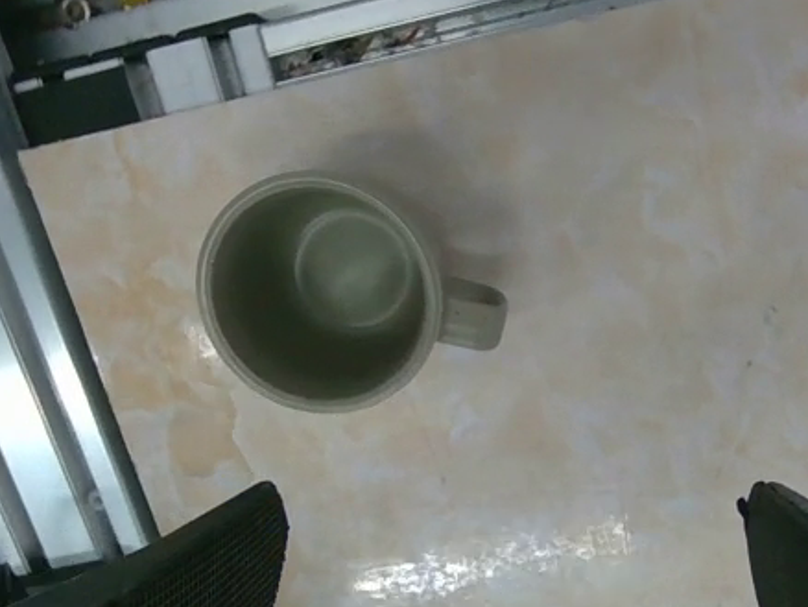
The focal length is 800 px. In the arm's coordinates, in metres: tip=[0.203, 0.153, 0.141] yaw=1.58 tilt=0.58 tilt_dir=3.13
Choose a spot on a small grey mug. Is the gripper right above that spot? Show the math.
Small grey mug: at (331, 303)
Spot straight below the gripper: (509, 348)
Gap right in the picture ≈ -0.059 m
Gap up in the picture ≈ 0.017 m
Picture right, in the arm's axes = (cos(yaw), sin(yaw)) = (cos(1.58), sin(1.58)) = (-0.009, 1.000)
Picture up, in the arm's axes = (-sin(yaw), cos(yaw)) = (-1.000, -0.009)
Move = gap right * picture right + gap up * picture up = -0.059 * (-0.009, 1.000) + 0.017 * (-1.000, -0.009) = (-0.016, -0.059) m
Target = tip + move = (0.203, 0.153) + (-0.016, -0.059) = (0.187, 0.094) m
Length of the move = sqrt((-0.016)^2 + (-0.059)^2) = 0.061 m
Lined up (within 0.02 m)? 0.061 >= 0.02, so no
